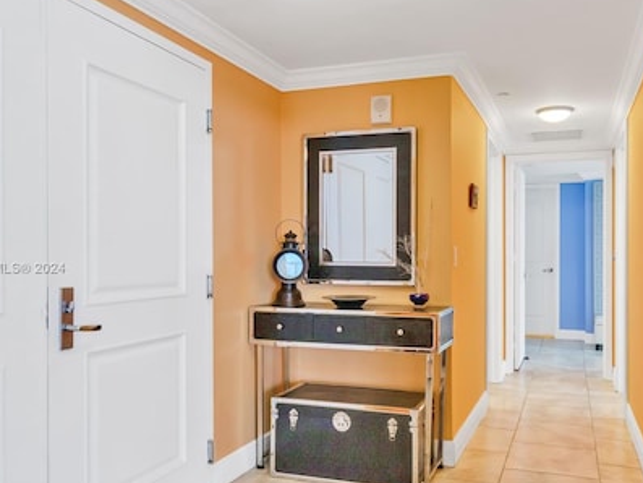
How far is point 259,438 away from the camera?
327 centimetres

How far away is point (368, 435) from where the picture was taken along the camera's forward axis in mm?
2883

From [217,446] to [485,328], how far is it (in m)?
2.32

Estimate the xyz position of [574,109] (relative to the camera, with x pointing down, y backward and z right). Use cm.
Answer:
(-101, -420, 193)

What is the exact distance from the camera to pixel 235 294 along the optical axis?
3133 mm

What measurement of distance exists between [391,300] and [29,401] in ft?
6.54

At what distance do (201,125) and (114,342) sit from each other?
3.71 feet

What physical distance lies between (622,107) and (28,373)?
13.2 feet

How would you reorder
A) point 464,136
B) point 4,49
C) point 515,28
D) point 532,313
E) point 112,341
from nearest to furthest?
point 4,49, point 112,341, point 515,28, point 464,136, point 532,313

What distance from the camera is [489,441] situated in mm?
3517

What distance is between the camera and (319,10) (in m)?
2.68

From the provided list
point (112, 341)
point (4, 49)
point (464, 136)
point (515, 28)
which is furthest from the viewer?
point (464, 136)

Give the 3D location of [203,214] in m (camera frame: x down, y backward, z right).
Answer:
(-0.13, -2.87, -0.57)

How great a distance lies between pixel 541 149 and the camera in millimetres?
5470

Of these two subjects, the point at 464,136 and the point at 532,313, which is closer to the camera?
the point at 464,136

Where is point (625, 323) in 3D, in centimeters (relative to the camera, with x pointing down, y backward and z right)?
(60, -395, 225)

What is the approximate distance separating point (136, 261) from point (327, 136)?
1.52m

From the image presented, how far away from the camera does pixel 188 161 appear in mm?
2761

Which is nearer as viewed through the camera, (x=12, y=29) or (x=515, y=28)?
(x=12, y=29)

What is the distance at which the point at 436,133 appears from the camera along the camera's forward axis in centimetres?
326

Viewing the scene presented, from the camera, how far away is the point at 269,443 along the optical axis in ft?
10.8

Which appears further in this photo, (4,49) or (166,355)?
(166,355)

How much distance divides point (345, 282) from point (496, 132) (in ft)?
7.47
